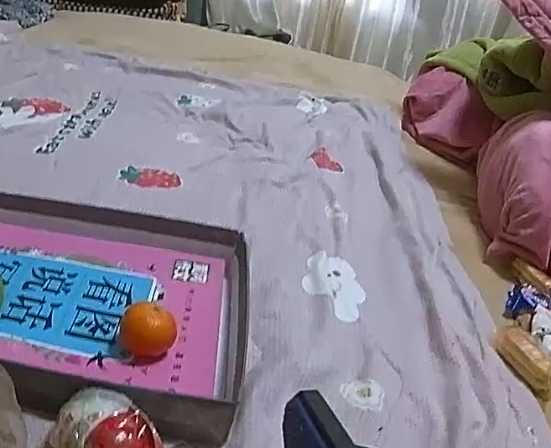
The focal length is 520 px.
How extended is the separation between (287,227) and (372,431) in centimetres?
28.0

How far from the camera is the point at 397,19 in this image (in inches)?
110.47

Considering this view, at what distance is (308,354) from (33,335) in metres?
0.21

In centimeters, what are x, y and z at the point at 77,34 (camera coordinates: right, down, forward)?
(-53.8, -55.7, 133.4)

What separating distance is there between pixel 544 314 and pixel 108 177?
0.52 metres

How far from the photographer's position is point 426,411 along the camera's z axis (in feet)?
1.22

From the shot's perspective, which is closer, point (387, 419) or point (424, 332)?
point (387, 419)

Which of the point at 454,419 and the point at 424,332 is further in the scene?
the point at 424,332

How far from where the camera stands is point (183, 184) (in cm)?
61.9

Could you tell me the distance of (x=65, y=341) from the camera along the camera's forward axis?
0.33 metres

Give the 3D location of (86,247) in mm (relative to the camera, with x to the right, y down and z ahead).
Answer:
(-172, 21, 447)

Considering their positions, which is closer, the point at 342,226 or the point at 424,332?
the point at 424,332

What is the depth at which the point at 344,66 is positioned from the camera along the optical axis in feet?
5.39

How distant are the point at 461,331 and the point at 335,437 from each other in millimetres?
420

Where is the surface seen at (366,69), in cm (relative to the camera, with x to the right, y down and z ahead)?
(33.1, -52.4, 170.6)

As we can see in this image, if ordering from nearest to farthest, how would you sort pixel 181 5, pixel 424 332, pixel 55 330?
1. pixel 55 330
2. pixel 424 332
3. pixel 181 5

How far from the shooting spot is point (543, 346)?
46.3 centimetres

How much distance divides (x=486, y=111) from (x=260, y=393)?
0.85 meters

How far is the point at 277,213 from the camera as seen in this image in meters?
0.60

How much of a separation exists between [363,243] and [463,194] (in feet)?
1.17

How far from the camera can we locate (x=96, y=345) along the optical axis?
1.109 feet

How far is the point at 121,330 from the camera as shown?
0.34 metres

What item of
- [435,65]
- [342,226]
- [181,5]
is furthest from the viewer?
[181,5]
